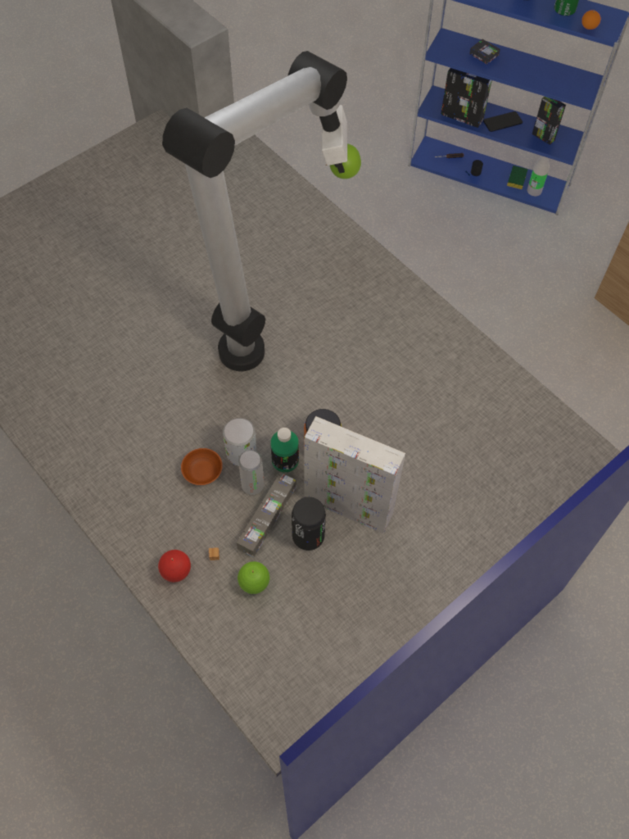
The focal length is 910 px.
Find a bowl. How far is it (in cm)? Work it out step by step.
Pixel: (201, 466)
Edges: (181, 466), (222, 466)
Apparent size = 222 − 181 = 41 px
True size ≈ 9.6 cm
Distance = focal length × true size / apparent size = 910 × 9.6 / 41 = 213.1 cm
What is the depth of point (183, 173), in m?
2.642
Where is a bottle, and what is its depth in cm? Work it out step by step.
Pixel: (284, 451)
Edges: (271, 450), (298, 450)
Apparent size = 298 − 271 = 27 px
True size ≈ 6.2 cm
Distance = focal length × true size / apparent size = 910 × 6.2 / 27 = 209.0 cm
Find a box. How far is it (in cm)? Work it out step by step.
Pixel: (266, 514)
Edges: (244, 551), (289, 477)
Apparent size = √((289 − 244)² + (551 − 477)²) = 87 px
True size ≈ 20.4 cm
Distance = focal length × true size / apparent size = 910 × 20.4 / 87 = 213.4 cm
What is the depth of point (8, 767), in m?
2.627
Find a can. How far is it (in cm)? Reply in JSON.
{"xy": [251, 472], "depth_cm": 202.6}
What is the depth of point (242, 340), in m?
2.172
